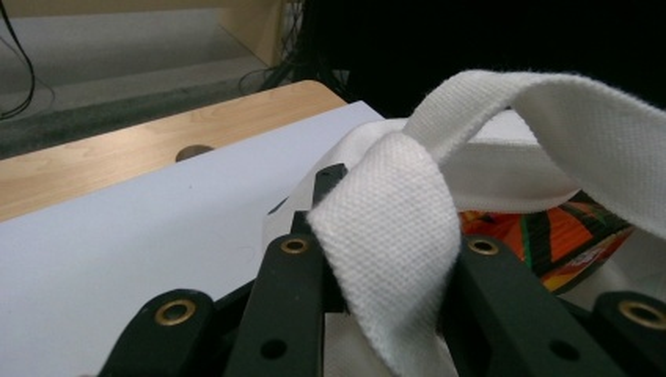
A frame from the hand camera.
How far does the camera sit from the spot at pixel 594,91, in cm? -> 7.7 centimetres
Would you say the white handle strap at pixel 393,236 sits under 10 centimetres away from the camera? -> Yes
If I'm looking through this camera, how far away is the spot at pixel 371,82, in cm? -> 144.5 centimetres
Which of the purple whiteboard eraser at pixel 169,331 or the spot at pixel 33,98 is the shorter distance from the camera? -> I can't spot any purple whiteboard eraser.
